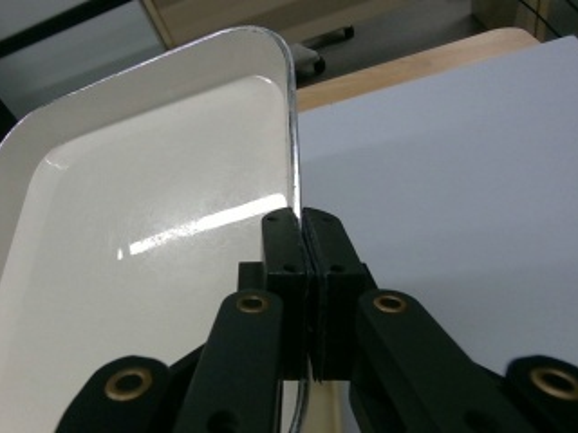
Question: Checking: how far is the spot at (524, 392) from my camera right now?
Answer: 5.4 centimeters.

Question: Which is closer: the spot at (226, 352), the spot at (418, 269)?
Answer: The spot at (226, 352).

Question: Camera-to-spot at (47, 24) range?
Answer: 104.7 centimeters.

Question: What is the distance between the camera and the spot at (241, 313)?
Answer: 6.8 centimeters.

